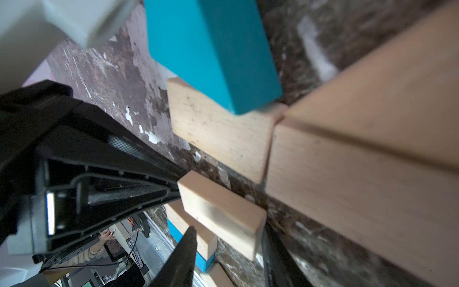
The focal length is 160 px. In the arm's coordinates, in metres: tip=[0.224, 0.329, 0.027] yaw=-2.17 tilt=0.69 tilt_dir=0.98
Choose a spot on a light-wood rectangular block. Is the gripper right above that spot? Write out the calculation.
Light-wood rectangular block: pixel (385, 199)
Where the gripper would land: (229, 235)
Error right in the image: about 0.050 m
Error up in the image: about 0.058 m
Image right, in the arm's axes = (cos(yaw), sin(yaw)) = (cos(-2.17), sin(-2.17)) = (-0.564, -0.826)
Image up, in the arm's axes = (-sin(yaw), cos(yaw)) = (0.826, -0.564)
Move = error right * image right + error up * image up = 0.050 * (-0.564, -0.826) + 0.058 * (0.826, -0.564) = (0.020, -0.074) m
Target = tip + move = (0.224, 0.329) + (0.020, -0.074) = (0.244, 0.255) m
Length of the move = sqrt(0.020^2 + (-0.074)^2) = 0.077 m
Lined up (within 0.02 m)? 0.077 >= 0.02, so no
